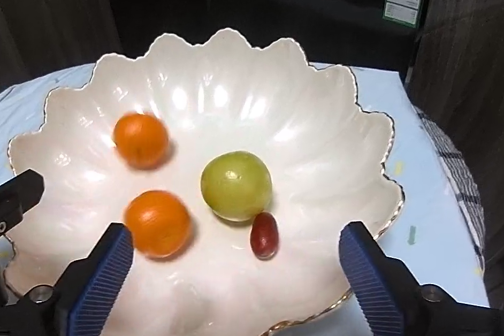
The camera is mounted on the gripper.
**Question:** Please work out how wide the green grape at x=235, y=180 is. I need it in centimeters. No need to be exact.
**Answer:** ~5 cm

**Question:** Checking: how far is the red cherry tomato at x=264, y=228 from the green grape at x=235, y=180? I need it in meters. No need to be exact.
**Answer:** ~0.04 m

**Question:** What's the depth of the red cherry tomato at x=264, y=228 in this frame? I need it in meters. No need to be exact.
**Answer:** ~0.21 m

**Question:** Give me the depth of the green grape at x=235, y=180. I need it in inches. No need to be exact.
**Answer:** ~8 in

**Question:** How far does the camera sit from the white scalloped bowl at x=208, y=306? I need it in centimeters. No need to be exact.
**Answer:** ~19 cm

